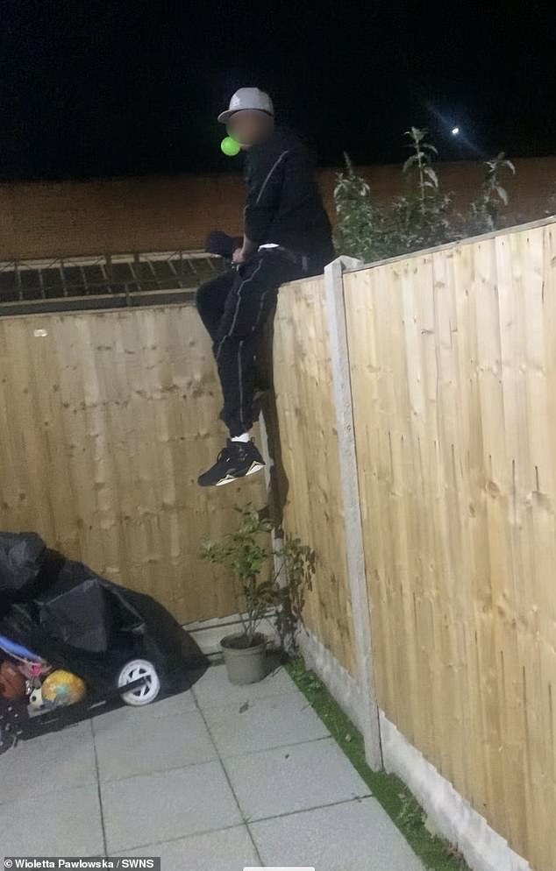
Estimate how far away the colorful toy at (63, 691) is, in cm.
393.9
